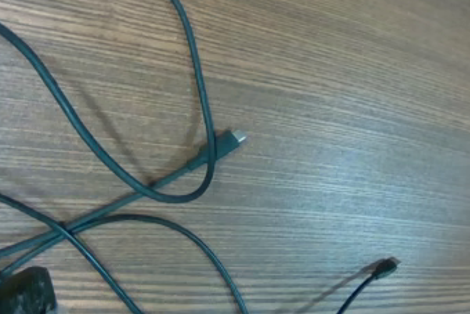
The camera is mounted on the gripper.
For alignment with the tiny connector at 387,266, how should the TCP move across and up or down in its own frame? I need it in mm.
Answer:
87 mm to the right, then 172 mm down
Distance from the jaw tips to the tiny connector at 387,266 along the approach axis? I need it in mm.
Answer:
197 mm
